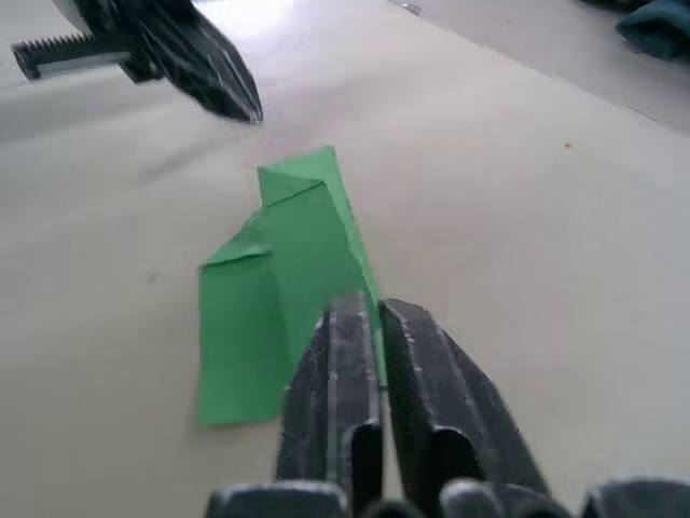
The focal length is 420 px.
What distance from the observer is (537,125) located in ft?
0.867

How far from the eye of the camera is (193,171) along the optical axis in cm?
23.3

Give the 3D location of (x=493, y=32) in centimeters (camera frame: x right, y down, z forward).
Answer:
(13.1, -19.7, 37.1)

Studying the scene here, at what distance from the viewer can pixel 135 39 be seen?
200 mm

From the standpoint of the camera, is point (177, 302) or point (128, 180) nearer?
point (177, 302)

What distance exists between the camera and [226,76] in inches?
7.28

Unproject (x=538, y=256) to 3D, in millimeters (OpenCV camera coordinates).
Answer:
(87, 0, 190)

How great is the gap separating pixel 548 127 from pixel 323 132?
0.459ft

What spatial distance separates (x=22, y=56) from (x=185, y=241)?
0.328ft

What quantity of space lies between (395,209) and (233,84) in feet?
0.308

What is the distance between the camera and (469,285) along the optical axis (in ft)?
0.586

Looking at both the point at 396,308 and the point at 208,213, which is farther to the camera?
the point at 208,213

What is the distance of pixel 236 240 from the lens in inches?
7.67

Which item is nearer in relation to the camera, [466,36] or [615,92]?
[615,92]

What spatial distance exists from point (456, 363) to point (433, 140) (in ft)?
0.669

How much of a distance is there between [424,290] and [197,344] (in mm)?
93

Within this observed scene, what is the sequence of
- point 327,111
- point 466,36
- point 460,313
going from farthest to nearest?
point 466,36
point 327,111
point 460,313

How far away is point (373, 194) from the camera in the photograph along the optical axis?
8.54 inches

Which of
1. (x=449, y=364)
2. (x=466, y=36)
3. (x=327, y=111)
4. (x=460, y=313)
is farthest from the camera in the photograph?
(x=466, y=36)

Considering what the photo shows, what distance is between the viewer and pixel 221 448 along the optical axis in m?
0.135

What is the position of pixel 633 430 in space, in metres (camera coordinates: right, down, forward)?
(0.096, 0.058, 0.139)

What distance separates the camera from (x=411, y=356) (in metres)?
0.071

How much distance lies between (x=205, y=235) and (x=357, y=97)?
151 millimetres
